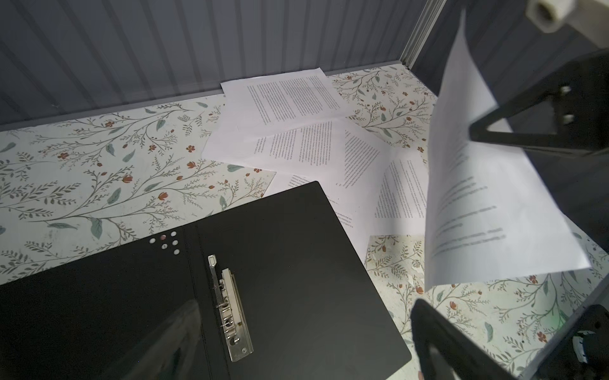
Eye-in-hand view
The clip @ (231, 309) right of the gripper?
No
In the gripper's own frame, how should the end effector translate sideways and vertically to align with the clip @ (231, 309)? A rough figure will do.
Left by 10 centimeters, down by 17 centimeters
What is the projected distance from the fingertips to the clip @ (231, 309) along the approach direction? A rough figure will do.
13 centimeters
